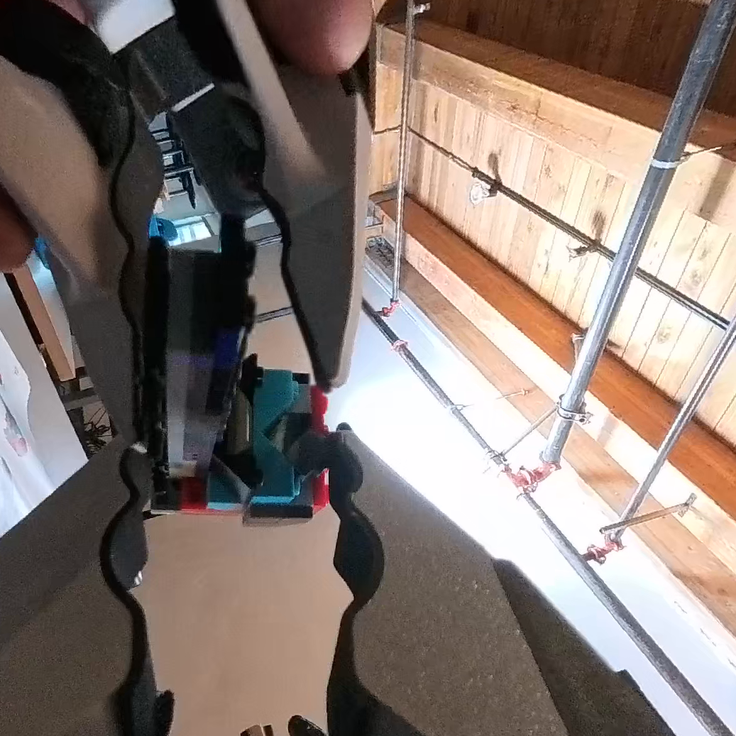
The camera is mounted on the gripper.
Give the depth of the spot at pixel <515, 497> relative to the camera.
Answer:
I'd estimate 3.51 meters.
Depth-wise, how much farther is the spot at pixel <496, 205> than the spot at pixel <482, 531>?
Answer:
The spot at pixel <496, 205> is farther by 1.14 meters.
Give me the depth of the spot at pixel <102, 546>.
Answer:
0.08 meters or so.
